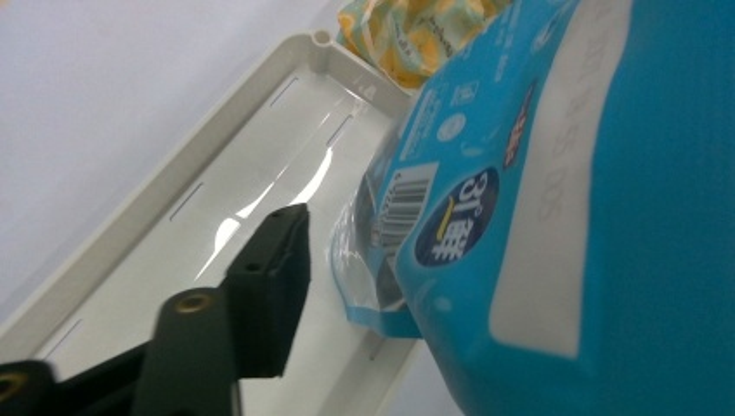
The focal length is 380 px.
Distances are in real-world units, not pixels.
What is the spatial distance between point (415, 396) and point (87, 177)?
0.936 feet

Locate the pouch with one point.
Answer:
(557, 215)

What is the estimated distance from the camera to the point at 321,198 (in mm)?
295

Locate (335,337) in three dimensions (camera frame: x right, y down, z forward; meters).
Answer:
(-0.024, 0.094, 0.273)

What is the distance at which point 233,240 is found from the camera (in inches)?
10.83

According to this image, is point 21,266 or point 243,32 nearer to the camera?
point 21,266

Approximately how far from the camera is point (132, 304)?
253 mm

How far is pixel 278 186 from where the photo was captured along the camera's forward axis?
0.290 m

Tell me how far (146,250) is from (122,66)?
14.8cm

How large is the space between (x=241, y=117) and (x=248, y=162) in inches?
1.41

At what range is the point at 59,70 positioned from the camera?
0.282m

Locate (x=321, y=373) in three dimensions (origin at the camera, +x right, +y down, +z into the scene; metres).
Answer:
(-0.033, 0.117, 0.266)

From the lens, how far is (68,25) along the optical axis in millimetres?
291

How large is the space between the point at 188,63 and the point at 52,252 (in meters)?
0.170

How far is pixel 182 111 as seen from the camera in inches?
11.53

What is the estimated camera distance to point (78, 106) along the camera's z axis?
278mm

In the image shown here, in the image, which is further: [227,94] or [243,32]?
[243,32]

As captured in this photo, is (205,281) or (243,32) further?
(243,32)
